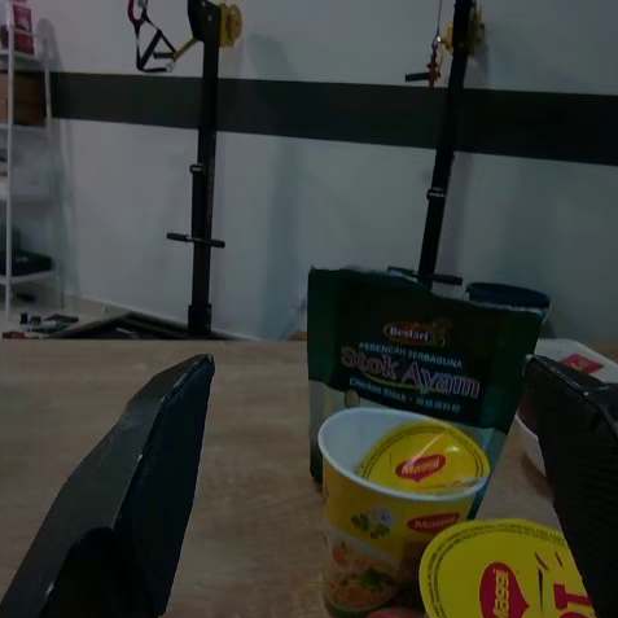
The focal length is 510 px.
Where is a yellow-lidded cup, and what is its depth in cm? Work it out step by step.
Position in the image: (378, 527)
Edge pixels: (324, 516), (468, 511)
Size in the image = √((468 − 324)² + (516 − 511)²) = 144 px
Real size ≈ 8.0 cm
Depth = focal length × real size / size in the image = 510 × 8.0 / 144 = 28.3 cm
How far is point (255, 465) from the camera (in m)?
0.402
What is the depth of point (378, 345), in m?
0.367
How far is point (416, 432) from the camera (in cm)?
32.9
